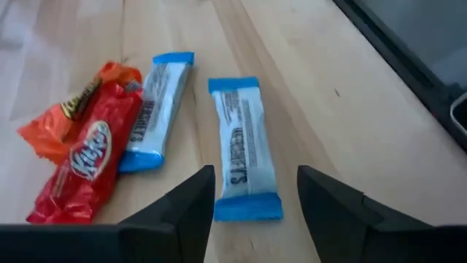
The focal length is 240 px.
Determine the axial distance between the fingertips and the orange packet. Use cm. Leave out the unit.
3.7
Operator question: is the orange packet to the gripper's left in this view?
yes
